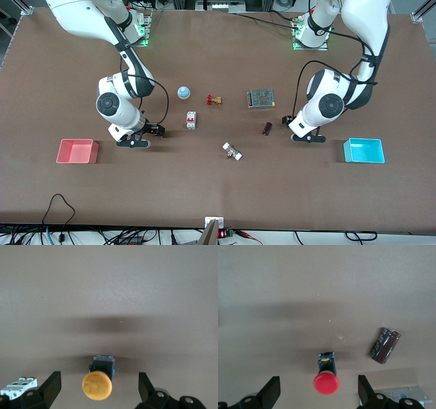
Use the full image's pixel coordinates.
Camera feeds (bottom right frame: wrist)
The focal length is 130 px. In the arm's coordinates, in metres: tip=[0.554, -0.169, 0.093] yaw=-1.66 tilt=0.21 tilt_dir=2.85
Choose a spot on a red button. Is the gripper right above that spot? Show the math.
Red button: at (325, 384)
Where the gripper would land: (324, 345)
Error right in the picture ≈ 0.005 m
Error up in the picture ≈ -0.028 m
Picture right, in the arm's axes = (cos(yaw), sin(yaw)) = (cos(-1.66), sin(-1.66)) = (-0.089, -0.996)
Picture up, in the arm's axes = (-sin(yaw), cos(yaw)) = (0.996, -0.089)
Move = error right * picture right + error up * picture up = 0.005 * (-0.089, -0.996) + (-0.028) * (0.996, -0.089) = (-0.028, -0.002) m
Target = tip + move = (0.554, -0.169) + (-0.028, -0.002) = (0.526, -0.171) m
Distance to move = sqrt((-0.028)^2 + (-0.002)^2) = 0.028 m
Lined up (within 0.02 m)? 0.028 >= 0.02, so no
